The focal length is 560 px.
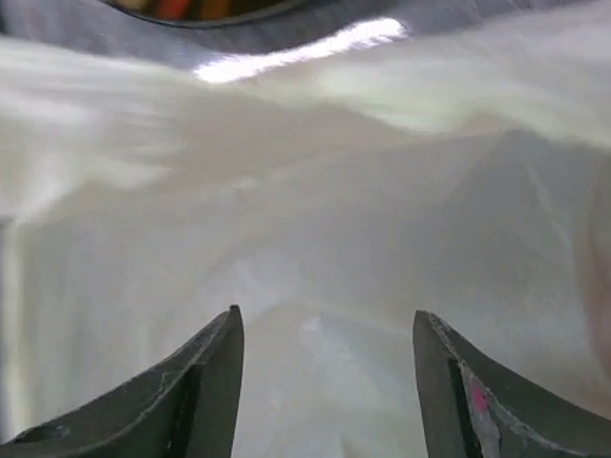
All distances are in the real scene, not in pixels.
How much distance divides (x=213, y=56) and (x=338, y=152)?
8.1 centimetres

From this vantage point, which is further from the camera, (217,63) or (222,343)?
(217,63)

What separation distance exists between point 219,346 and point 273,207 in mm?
170

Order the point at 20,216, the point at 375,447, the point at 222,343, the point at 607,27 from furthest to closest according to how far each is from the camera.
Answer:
the point at 20,216, the point at 375,447, the point at 607,27, the point at 222,343

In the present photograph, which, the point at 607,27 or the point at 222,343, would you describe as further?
the point at 607,27

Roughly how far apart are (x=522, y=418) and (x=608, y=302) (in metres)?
0.198

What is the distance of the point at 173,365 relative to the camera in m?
0.109

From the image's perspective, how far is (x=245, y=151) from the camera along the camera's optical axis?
288 mm

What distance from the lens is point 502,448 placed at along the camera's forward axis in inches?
2.87

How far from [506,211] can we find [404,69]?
3.20 inches

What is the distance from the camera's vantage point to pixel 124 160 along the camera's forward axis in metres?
0.305

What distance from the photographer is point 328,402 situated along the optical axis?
0.287 meters

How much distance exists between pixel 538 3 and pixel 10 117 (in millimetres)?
275

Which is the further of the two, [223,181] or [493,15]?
[223,181]

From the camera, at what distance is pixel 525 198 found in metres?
0.252

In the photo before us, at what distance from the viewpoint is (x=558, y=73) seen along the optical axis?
0.801ft

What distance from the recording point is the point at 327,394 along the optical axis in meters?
0.286

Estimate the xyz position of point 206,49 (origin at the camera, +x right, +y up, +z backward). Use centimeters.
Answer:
(-5.0, 9.0, -28.9)

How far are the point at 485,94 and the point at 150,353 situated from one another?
221 mm

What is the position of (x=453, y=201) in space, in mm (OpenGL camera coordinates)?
(70, 13, -261)

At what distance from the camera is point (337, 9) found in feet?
0.883

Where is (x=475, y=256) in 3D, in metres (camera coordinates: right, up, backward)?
(0.080, -0.013, -0.260)

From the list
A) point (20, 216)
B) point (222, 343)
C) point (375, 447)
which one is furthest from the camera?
point (20, 216)
